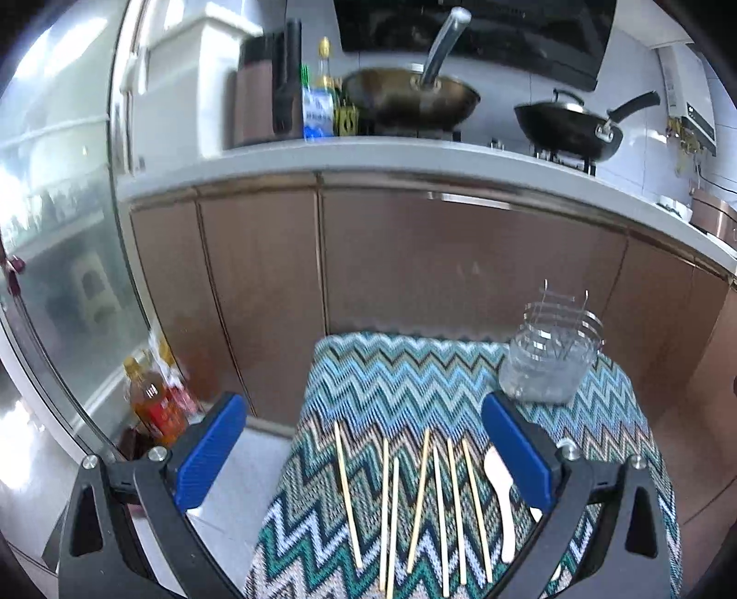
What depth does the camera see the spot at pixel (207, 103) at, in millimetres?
Somewhere near 372 millimetres.

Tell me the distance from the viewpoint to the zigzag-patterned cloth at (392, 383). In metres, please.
It's about 0.424 metres away.

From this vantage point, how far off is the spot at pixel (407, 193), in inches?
The depth is 15.6 inches.

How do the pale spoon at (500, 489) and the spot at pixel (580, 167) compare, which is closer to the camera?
The pale spoon at (500, 489), by the look of it.

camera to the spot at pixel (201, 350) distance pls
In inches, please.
I'd say 26.7 inches.

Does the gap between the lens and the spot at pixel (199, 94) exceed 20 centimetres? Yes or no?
Yes.

